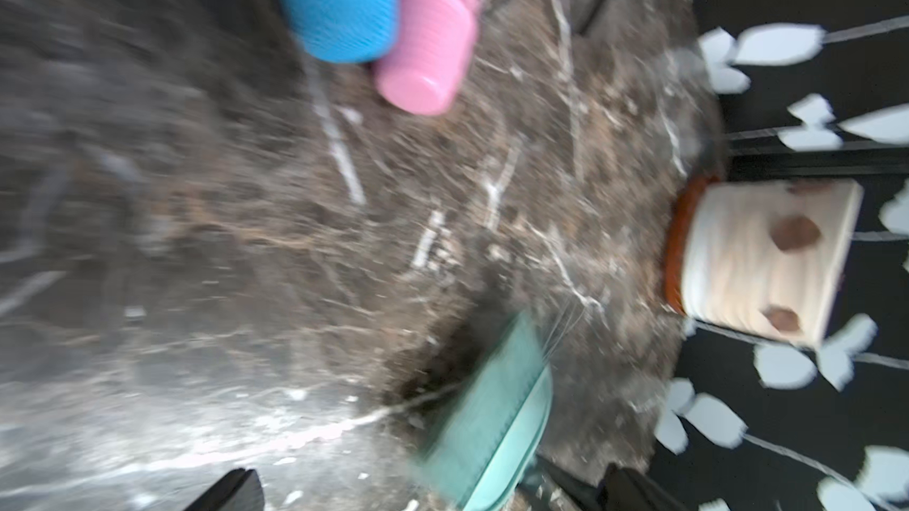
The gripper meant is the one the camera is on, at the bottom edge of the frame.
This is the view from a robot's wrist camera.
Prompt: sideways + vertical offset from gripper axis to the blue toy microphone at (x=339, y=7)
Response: 35 mm left, 114 mm up

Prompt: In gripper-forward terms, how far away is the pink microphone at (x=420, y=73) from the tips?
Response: 122 mm

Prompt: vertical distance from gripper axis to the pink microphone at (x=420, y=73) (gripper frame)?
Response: 94 mm up

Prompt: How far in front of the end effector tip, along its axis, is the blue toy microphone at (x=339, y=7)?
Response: 105 mm

